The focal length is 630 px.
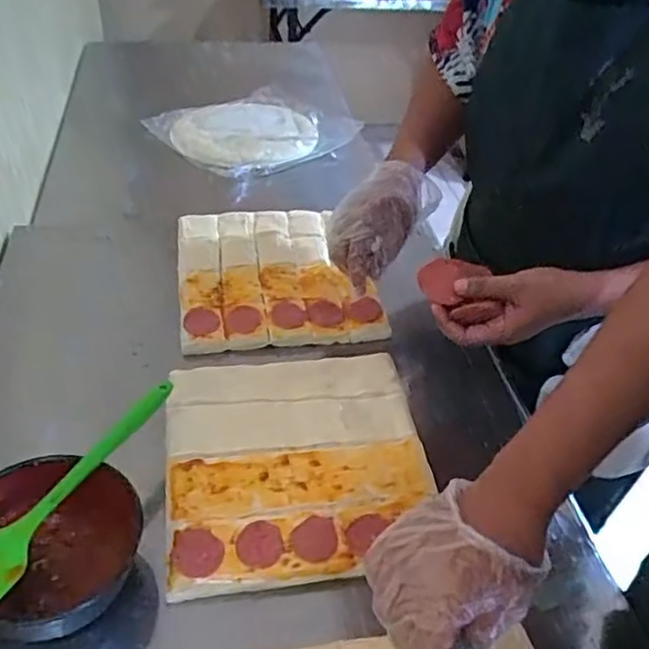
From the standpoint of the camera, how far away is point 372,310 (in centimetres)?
77.3

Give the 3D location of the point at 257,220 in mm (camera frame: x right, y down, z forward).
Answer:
(-95, -148, 899)

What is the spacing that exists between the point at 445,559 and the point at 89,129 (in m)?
1.12

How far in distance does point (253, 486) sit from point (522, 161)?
1.346 ft

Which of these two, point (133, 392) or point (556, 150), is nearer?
point (556, 150)

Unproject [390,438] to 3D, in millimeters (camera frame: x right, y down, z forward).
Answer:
(67, 116, 646)

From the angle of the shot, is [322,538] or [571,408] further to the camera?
[322,538]

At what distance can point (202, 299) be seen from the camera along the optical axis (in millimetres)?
776

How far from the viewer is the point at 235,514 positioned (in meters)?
0.57

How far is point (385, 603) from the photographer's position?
406 millimetres

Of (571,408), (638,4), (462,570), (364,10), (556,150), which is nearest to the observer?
(462,570)

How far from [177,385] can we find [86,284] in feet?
0.69

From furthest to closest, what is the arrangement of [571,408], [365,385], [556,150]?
1. [365,385]
2. [556,150]
3. [571,408]

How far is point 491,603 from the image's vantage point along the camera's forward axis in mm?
387

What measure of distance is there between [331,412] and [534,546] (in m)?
0.29

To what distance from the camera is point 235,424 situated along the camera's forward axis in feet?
2.11

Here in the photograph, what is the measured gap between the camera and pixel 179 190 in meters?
1.21

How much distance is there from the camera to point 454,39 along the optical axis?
0.75 m

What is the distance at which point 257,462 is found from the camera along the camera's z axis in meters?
0.61

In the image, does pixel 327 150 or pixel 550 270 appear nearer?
pixel 550 270

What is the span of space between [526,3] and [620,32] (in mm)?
109

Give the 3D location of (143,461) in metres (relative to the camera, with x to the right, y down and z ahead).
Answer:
(-0.181, 0.137, 0.635)

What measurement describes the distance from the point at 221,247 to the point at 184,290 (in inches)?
3.89
